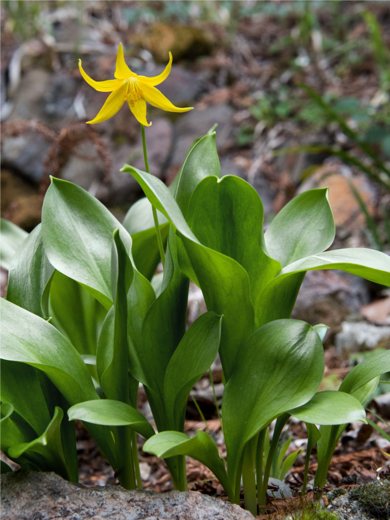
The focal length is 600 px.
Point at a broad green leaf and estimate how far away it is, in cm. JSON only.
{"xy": [208, 272], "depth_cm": 29.1}
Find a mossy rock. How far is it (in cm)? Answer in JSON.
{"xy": [175, 41], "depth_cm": 92.8}
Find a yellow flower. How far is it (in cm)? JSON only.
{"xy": [130, 91], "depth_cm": 29.0}
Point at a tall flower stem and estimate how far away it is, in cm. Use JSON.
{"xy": [153, 208], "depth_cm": 29.8}
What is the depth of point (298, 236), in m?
0.319
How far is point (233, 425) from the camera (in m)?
0.294
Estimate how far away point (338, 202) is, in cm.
64.2
